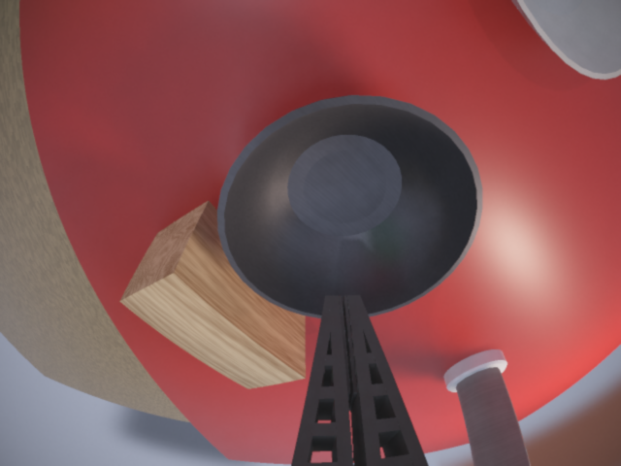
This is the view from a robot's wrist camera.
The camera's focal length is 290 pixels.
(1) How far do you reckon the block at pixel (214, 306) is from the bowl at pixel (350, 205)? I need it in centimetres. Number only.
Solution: 9.1
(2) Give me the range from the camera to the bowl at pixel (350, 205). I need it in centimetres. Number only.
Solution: 16.2
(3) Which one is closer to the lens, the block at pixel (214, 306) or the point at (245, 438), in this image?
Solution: block at pixel (214, 306)
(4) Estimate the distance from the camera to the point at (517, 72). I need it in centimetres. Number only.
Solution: 11.3
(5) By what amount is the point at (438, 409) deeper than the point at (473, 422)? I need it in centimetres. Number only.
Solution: 18.6
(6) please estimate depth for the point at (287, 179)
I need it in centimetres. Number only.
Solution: 15.0
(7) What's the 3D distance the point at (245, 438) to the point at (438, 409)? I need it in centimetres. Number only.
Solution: 43.1
